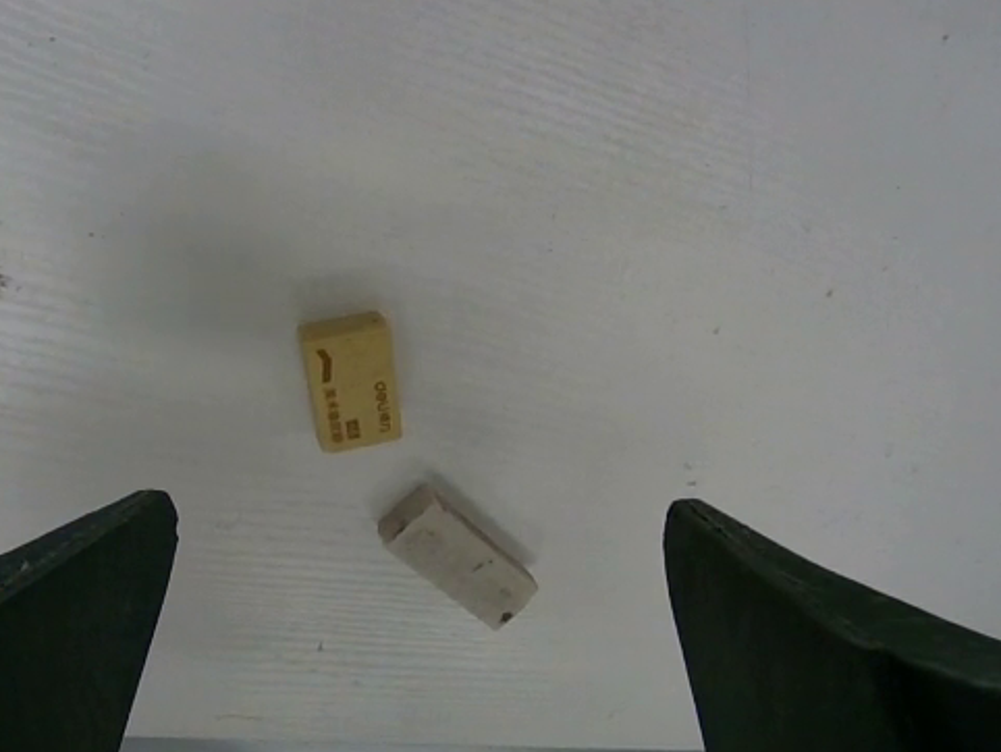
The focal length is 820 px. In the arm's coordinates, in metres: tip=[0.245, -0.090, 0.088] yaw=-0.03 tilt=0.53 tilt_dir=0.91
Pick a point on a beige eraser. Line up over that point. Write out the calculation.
Beige eraser: pixel (347, 381)
Going straight down, the gripper lands at: (344, 382)
Gap right in the picture ≈ 0.001 m
Gap up in the picture ≈ 0.000 m
Picture right, in the arm's axes = (cos(yaw), sin(yaw)) = (cos(-0.03), sin(-0.03)) = (1.000, -0.030)
Picture up, in the arm's axes = (-sin(yaw), cos(yaw)) = (0.030, 1.000)
Move = gap right × picture right + gap up × picture up = 0.001 × (1.000, -0.030) + 0.000 × (0.030, 1.000) = (0.001, 0.000) m
New position = tip + move = (0.245, -0.090) + (0.001, 0.000) = (0.246, -0.090) m
Distance to move = √(0.001² + 0.000²) = 0.001 m
Lined up to begin with (within 0.02 m)? 0.001 < 0.02, so yes
